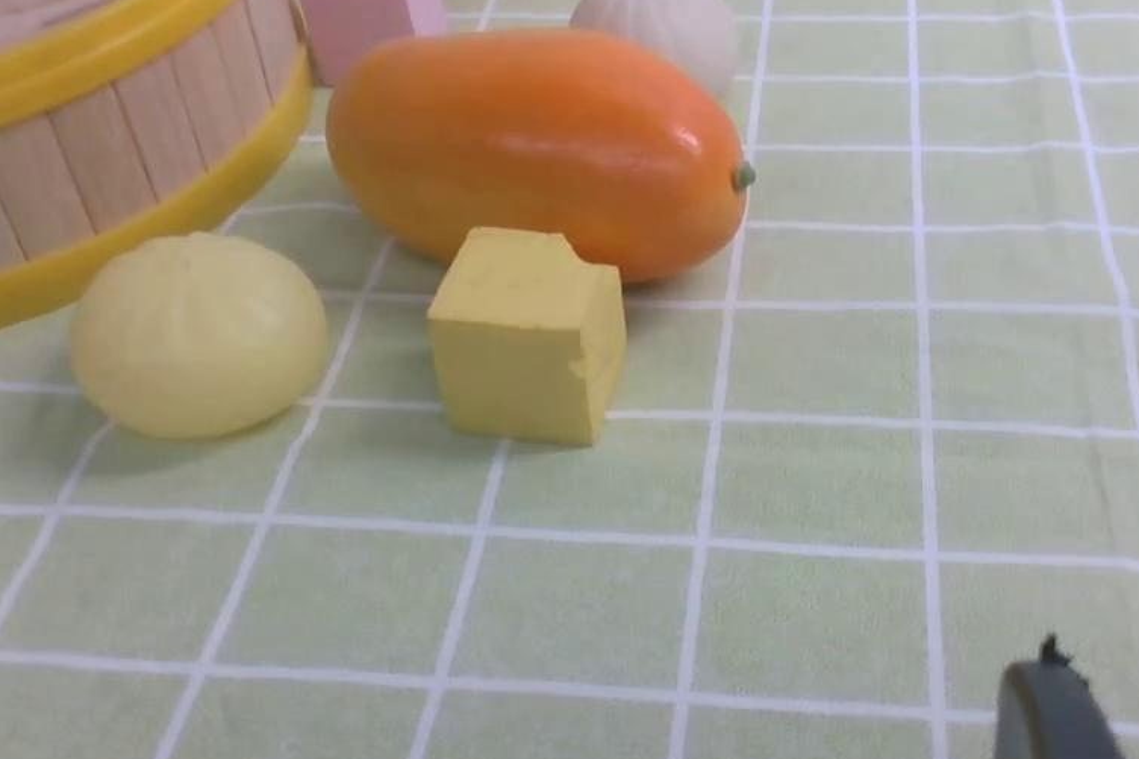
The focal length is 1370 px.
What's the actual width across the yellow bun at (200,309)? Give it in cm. 6 cm
